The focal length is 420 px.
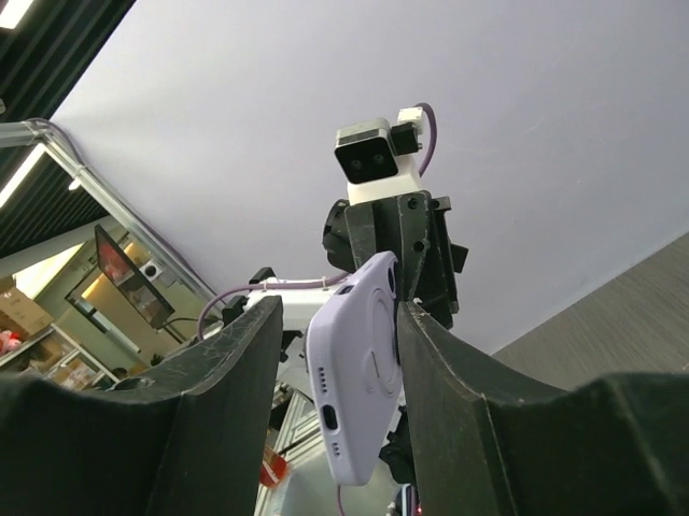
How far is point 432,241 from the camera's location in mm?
303

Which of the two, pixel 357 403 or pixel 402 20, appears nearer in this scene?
pixel 357 403

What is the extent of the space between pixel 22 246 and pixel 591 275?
4.71 meters

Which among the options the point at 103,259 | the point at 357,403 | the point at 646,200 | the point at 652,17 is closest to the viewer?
the point at 357,403

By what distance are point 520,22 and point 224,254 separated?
2.284 ft

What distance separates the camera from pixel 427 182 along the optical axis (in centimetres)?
79.5

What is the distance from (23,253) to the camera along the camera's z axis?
392.2 cm

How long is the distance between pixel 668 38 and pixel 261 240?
2.578 feet

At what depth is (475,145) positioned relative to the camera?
760 mm

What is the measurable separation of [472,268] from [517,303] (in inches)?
4.87

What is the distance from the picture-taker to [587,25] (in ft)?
2.21

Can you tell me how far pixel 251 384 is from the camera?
9.9 cm

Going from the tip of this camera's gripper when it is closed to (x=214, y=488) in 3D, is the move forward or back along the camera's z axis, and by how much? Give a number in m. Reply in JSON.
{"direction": "back", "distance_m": 0.075}

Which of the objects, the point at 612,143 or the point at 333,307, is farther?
the point at 612,143

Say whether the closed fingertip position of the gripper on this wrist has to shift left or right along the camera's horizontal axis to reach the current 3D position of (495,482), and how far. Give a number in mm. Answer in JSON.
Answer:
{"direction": "right", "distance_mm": 24}

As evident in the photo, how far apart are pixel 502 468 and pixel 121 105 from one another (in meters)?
0.93

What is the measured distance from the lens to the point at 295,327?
516 millimetres

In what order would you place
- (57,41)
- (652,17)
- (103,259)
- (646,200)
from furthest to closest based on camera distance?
(57,41) > (103,259) > (646,200) > (652,17)

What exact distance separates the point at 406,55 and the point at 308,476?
89.9 cm

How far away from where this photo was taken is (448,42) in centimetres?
70.2

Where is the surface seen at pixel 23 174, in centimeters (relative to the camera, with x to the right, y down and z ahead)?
(-248.7, -63.9, 321.1)

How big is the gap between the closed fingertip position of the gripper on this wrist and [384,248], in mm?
168

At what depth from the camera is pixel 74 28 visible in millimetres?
2401

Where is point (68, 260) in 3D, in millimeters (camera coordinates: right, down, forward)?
(-3038, 34, 4568)

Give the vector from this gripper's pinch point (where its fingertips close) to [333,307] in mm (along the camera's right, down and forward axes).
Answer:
(-3, 3, 29)

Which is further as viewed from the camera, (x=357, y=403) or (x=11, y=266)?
(x=11, y=266)

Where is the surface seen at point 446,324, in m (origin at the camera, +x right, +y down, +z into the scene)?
(0.073, 0.049, 0.308)
